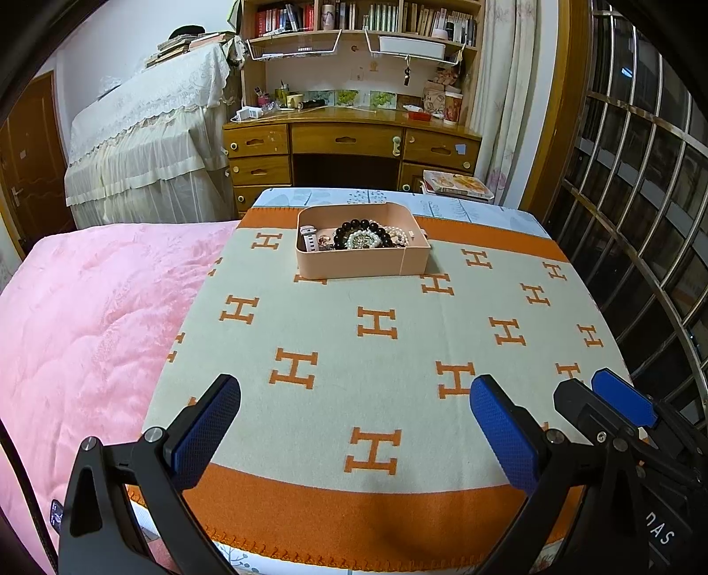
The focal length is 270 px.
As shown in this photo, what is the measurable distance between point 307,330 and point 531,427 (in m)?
0.267

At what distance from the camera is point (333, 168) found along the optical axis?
1326 millimetres

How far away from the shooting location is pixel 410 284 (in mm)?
367

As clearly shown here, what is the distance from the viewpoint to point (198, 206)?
3.883 feet

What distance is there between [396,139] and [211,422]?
1.201m

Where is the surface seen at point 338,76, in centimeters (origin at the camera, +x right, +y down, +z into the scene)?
(-8.2, -130.7, 118.7)

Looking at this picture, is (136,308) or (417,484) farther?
(136,308)

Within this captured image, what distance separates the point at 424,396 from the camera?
257mm

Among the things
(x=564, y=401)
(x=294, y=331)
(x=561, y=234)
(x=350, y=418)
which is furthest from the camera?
(x=561, y=234)

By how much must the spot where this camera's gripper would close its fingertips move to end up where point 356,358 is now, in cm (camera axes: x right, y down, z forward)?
(0.5, 2.7, 15.7)

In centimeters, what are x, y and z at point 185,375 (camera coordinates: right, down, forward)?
(-18.9, 8.5, 25.9)

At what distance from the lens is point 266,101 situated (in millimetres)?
1177

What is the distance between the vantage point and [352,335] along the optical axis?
30.8 centimetres

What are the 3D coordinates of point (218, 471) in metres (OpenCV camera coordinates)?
(-0.124, 0.159, 0.194)

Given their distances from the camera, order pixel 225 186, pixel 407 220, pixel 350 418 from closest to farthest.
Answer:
pixel 350 418
pixel 407 220
pixel 225 186

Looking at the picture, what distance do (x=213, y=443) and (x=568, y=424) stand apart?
1.135 feet

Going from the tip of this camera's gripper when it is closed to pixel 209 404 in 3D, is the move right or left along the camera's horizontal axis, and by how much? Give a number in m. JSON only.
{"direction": "left", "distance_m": 0.052}

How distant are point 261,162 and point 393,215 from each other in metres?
0.994

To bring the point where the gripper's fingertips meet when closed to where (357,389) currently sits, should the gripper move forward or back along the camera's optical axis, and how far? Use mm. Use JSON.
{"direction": "forward", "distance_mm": 132}

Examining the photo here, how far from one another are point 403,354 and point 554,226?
966 millimetres

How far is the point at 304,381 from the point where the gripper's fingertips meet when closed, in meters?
0.152

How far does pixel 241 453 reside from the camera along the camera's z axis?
0.210 m

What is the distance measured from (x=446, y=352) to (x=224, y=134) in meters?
1.324

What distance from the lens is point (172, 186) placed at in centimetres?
110.6

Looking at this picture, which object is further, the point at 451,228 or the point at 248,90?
the point at 248,90

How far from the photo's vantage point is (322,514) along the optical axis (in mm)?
177

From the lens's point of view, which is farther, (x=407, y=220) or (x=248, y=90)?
(x=248, y=90)
